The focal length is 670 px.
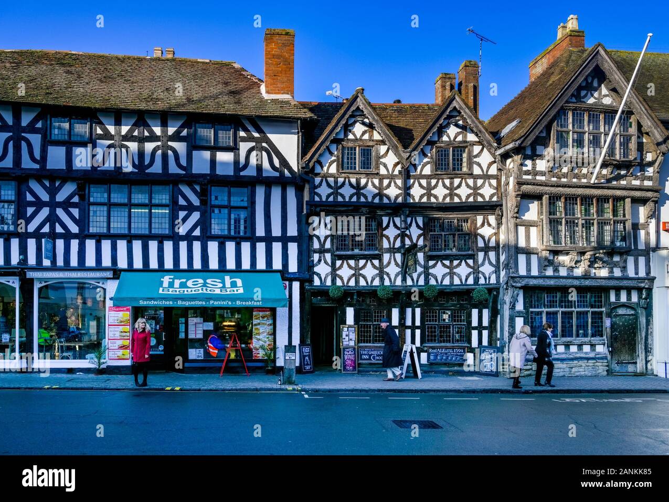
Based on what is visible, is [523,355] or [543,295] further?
[543,295]

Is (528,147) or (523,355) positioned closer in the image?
(523,355)

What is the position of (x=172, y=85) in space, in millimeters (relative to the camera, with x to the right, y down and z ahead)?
(-4961, -5066, 20502)

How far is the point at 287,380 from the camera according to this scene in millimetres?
16504

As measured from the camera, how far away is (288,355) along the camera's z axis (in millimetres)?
16504

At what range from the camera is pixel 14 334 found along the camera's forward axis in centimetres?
1859

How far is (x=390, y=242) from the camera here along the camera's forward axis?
20385 millimetres

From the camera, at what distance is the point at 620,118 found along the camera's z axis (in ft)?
67.6

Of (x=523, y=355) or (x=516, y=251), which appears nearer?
(x=523, y=355)

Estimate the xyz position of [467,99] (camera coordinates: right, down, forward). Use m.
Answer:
(4.55, -5.18, 22.91)

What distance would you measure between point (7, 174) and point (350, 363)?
10978mm

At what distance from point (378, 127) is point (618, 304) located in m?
9.20

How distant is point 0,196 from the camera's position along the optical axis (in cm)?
1864

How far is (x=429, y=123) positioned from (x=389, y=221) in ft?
10.6

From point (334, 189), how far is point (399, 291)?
12.0ft

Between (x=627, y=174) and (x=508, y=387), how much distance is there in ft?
27.4

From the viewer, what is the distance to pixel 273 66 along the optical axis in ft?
67.8

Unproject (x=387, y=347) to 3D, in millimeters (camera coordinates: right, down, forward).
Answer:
(1427, 2592, 18011)

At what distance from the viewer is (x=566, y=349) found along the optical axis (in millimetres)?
20288

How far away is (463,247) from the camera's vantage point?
20.6 meters

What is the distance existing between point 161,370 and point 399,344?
696 cm
